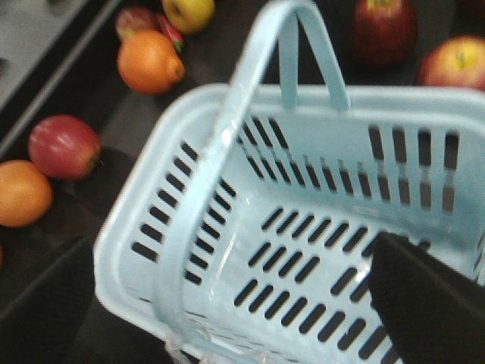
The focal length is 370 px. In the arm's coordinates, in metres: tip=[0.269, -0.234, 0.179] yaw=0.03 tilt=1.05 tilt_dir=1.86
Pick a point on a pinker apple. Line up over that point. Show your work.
Pinker apple: at (455, 64)
Spot straight below the gripper: (351, 363)
Gap right in the picture ≈ 0.141 m
Gap up in the picture ≈ 0.220 m
Picture right, in the arm's axes = (cos(yaw), sin(yaw)) = (cos(0.03), sin(0.03)) = (1.000, 0.030)
Picture up, in the arm's axes = (-sin(yaw), cos(yaw)) = (-0.030, 1.000)
Move = gap right × picture right + gap up × picture up = 0.141 × (1.000, 0.030) + 0.220 × (-0.030, 1.000) = (0.134, 0.224) m
New position = tip + move = (0.269, -0.234) + (0.134, 0.224) = (0.403, -0.010) m
Length of the move = √(0.134² + 0.224²) = 0.261 m
Already lined up (within 0.02 m)? 0.261 ≥ 0.02, so no
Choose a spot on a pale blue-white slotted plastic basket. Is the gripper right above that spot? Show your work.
Pale blue-white slotted plastic basket: at (261, 189)
Spot straight below the gripper: (351, 363)
Gap right in the picture ≈ -0.065 m
Gap up in the picture ≈ 0.174 m
Picture right, in the arm's axes = (cos(yaw), sin(yaw)) = (cos(0.03), sin(0.03)) = (1.000, 0.030)
Picture up, in the arm's axes = (-sin(yaw), cos(yaw)) = (-0.030, 1.000)
Move = gap right × picture right + gap up × picture up = -0.065 × (1.000, 0.030) + 0.174 × (-0.030, 1.000) = (-0.070, 0.172) m
New position = tip + move = (0.269, -0.234) + (-0.070, 0.172) = (0.199, -0.062) m
Length of the move = √((-0.070)² + 0.172²) = 0.186 m
Lined up (within 0.02 m)? 0.186 ≥ 0.02, so no
